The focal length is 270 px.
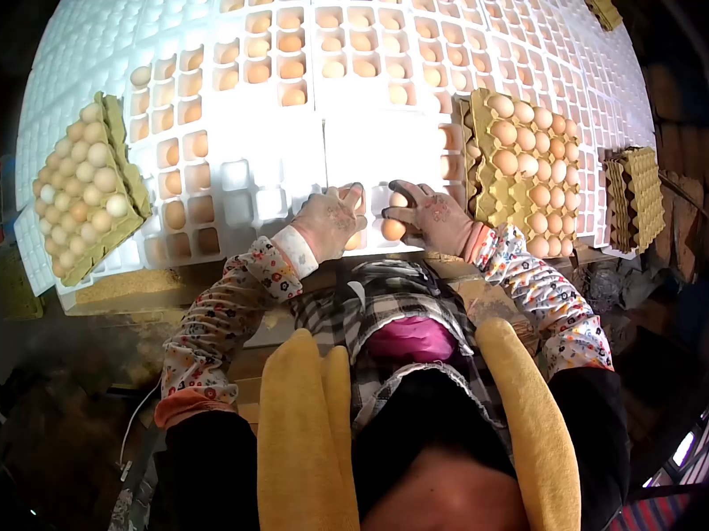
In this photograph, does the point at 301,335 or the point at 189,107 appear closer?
the point at 301,335

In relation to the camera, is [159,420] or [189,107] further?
[189,107]

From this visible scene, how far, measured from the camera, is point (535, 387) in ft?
0.556

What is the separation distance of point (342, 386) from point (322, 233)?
0.188 meters

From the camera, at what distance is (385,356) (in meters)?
0.259

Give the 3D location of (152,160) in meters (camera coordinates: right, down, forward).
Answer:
(-0.351, -0.186, 0.352)

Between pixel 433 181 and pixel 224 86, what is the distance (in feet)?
1.297

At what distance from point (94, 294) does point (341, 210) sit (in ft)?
2.574

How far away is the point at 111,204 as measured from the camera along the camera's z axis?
0.286 metres

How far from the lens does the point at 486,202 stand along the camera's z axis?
0.395 metres

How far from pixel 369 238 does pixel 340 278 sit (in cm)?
8.4

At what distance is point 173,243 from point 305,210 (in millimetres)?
262

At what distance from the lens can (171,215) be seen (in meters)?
0.387

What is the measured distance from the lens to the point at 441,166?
0.444 meters

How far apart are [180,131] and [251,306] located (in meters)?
0.335

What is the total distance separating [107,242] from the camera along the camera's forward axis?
327 millimetres

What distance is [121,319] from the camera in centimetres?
109.1

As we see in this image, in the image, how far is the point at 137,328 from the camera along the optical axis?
1.148m

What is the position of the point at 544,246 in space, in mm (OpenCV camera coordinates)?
(361, -38, 424)

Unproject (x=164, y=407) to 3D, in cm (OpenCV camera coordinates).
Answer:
(-17.2, 12.9, 17.6)
